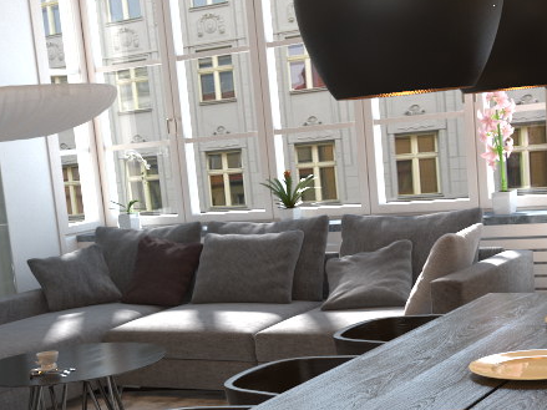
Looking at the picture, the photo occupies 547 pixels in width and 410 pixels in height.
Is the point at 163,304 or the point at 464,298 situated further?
the point at 163,304

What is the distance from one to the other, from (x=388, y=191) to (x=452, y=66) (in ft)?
205

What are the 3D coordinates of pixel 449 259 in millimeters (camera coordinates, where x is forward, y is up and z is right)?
(5106, -255, 811)

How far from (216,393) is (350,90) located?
3.97m

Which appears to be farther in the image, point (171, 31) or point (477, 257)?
point (171, 31)

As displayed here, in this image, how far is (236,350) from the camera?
5480 millimetres

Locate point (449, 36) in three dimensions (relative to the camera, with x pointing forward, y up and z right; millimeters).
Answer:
(2076, 304, 321)

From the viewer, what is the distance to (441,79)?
2112mm

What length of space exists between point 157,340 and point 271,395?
2865 mm

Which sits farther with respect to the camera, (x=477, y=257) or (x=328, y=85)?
(x=477, y=257)

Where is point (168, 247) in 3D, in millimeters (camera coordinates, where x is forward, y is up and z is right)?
(6621, -255, -628)

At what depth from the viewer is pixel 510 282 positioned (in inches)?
211

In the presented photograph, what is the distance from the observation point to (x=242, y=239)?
634 cm

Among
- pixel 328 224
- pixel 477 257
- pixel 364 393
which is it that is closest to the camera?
pixel 364 393

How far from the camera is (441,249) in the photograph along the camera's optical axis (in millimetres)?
5075

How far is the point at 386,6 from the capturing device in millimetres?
2048

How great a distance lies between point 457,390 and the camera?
2.75 meters

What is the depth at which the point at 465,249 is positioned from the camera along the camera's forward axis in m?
5.21

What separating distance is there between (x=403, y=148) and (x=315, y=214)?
5749 cm

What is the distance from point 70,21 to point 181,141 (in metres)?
19.8

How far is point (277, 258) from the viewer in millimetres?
6149

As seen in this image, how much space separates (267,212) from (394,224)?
131 centimetres

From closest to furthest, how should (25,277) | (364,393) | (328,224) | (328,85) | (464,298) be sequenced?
(328,85) → (364,393) → (464,298) → (328,224) → (25,277)
